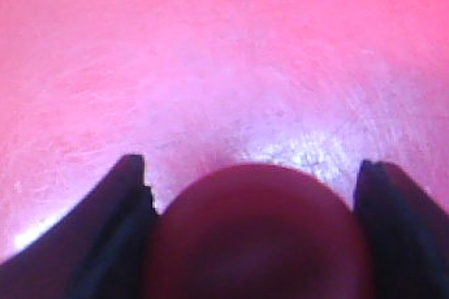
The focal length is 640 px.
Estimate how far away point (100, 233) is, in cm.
9.0
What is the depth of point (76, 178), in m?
0.18
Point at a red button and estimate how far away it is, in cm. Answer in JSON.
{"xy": [258, 280], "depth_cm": 10.1}
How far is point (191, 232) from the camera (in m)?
0.10
